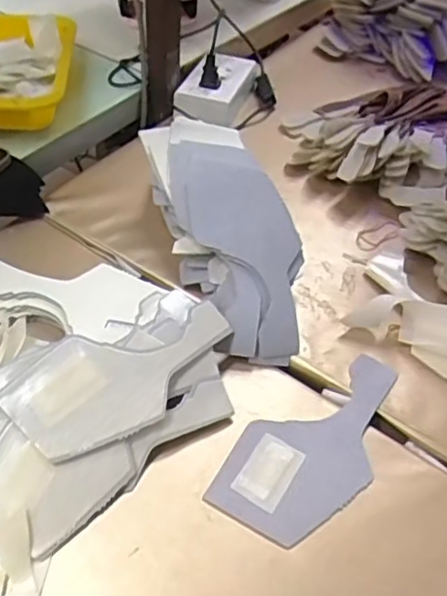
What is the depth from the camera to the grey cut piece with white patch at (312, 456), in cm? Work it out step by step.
Edges: (221, 511), (394, 370)
Physical span across the line of sight ≈ 17.0 cm
Span in the image = sqrt((394 - 221)^2 + (511 - 370)^2) = 223 px
Focal length ≈ 640 px
Distance from the camera = focal length * physical span / span in the image = 640 * 17.0 / 223 = 48.8 cm
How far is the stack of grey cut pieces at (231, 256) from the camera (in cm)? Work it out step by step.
Edges: (189, 119), (272, 366)
Physical span across the line of sight ≈ 24.1 cm
Span in the image = sqrt((272 - 189)^2 + (366 - 119)^2) = 261 px
Distance from the camera = focal length * physical span / span in the image = 640 * 24.1 / 261 = 59.1 cm
